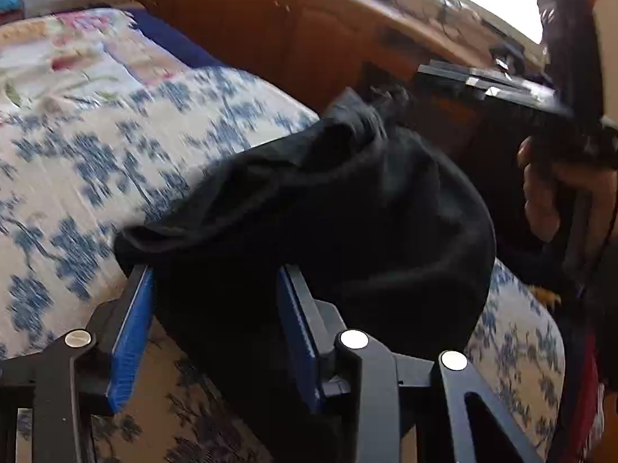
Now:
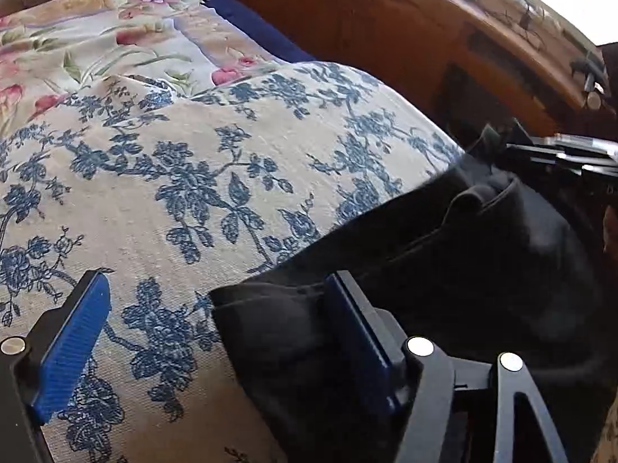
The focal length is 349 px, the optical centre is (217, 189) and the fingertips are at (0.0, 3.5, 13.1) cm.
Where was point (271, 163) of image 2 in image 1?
[156, 143]
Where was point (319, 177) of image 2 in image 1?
[192, 149]
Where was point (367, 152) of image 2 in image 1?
[234, 129]
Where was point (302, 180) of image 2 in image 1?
[178, 152]
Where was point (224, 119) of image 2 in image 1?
[123, 117]
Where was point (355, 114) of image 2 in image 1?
[228, 105]
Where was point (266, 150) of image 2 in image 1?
[153, 135]
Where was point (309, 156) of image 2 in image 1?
[187, 137]
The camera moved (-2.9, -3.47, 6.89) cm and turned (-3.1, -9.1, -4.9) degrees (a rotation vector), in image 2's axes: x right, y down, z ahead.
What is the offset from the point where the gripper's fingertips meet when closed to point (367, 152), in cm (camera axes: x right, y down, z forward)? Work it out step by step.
Match in image 1: (234, 129)
Lens distortion: too large to triangulate
Depth by eye ~ 19.2 cm
Right of the camera ~ 8.9 cm
Down from the camera ~ -2.2 cm
From the fingertips = (right, down, depth) - fingertips = (8.9, -2.2, 19.2) - (0.0, 3.5, 13.1) = (8.9, -5.7, 6.1) cm
Between the fingers? no
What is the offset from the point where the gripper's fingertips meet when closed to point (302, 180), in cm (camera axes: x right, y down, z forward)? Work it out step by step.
Match in image 1: (178, 152)
Lens distortion: small
Without the rotation = (178, 152) rotated by (3.1, 9.1, 4.9) degrees = (238, 132)
Disparity in x = 238 - 302 = -64 px
Pixels from centre = 238 - 217 = 21 px
Depth = (focal length * move right - pixels from centre * move ahead) / disparity = (349 * (-2.9) - 21 * 6.89) / (-64) = (-1012.1 - 144.69) / (-64) = -1156.79 / (-64) = 18.1 cm
Right of the camera = (x - centre x) * depth / focal length = (302 - 217) * 18.1 / 349 = 4.4 cm
Down from the camera = (y - centre y) * depth / focal length = (180 - 189) * 18.1 / 349 = -0.5 cm
From the fingertips = (right, down, depth) - fingertips = (4.4, -0.5, 18.1) - (0.0, 3.5, 13.1) = (4.4, -4.0, 5.0) cm
Between the fingers? no
